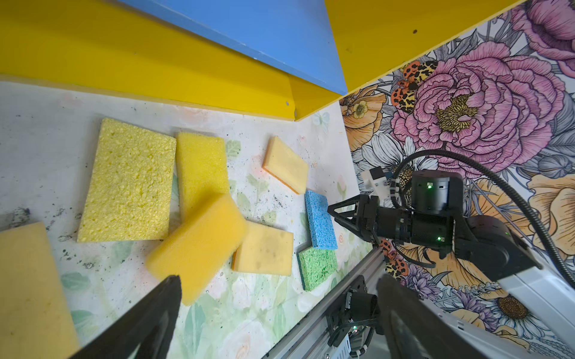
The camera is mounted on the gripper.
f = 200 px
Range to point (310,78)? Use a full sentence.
The estimated depth of point (310,78) from the camera is 0.317 meters.
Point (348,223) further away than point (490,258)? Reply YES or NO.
YES.
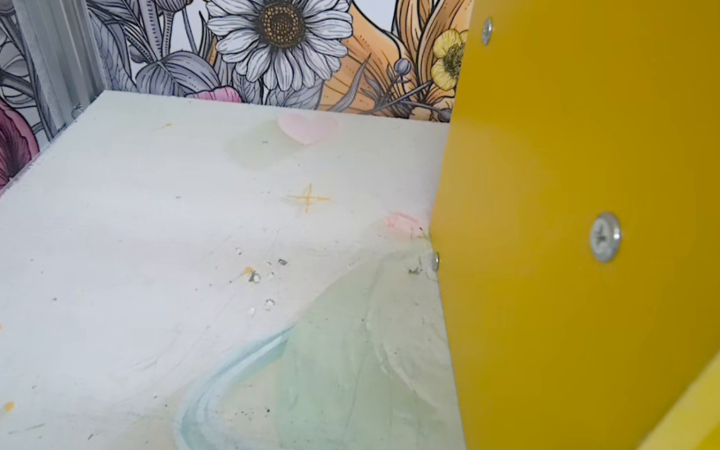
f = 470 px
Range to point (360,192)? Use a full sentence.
The estimated depth of point (360,192) from the camera is 0.347 meters.
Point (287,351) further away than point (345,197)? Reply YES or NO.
NO.
